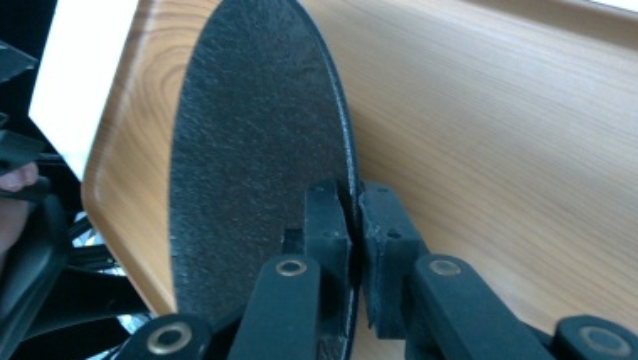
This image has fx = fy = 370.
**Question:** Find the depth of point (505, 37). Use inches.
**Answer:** About 6.0 inches

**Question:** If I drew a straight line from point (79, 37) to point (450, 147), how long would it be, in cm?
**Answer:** About 39.4 centimetres

